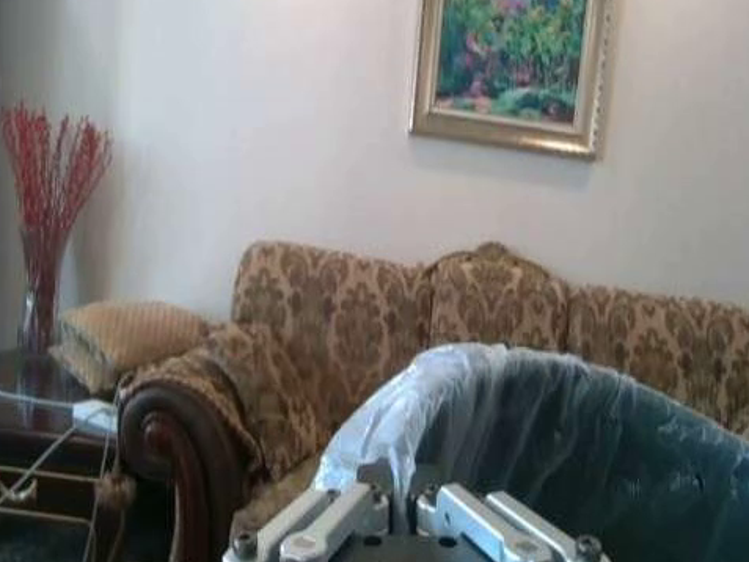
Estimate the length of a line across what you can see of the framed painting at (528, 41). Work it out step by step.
Physical size ~ 79.8 cm
Edges: (420, 32), (606, 49)
Size in the image = sqrt((606 - 420)**2 + (49 - 32)**2) = 187 px
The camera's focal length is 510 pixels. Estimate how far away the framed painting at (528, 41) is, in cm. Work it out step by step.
Distance from the camera = focal length * physical size / size in the image = 510 * 79.8 / 187 = 217.6 cm
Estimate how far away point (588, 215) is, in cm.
224.0
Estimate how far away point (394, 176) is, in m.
2.241
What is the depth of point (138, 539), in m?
1.452
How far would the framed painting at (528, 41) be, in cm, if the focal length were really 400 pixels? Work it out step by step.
Distance from the camera = focal length * physical size / size in the image = 400 * 79.8 / 187 = 170.7 cm
